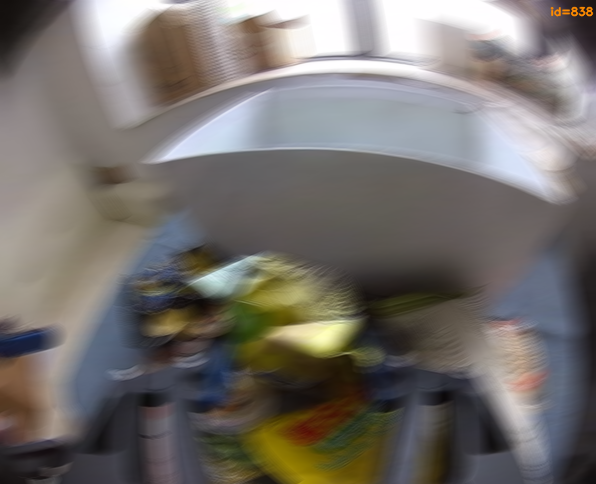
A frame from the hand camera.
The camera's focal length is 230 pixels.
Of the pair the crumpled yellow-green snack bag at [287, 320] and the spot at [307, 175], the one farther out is the spot at [307, 175].
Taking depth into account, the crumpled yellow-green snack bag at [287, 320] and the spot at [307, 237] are 76 millimeters apart.
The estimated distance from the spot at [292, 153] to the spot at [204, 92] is 542 millimeters.
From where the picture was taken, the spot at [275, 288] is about 93 millimeters away.
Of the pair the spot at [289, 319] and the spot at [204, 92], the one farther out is the spot at [204, 92].
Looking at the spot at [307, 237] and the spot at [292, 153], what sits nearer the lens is the spot at [292, 153].
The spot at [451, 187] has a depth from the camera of 85 millimeters.
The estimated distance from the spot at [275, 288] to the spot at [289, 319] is 14 millimeters.
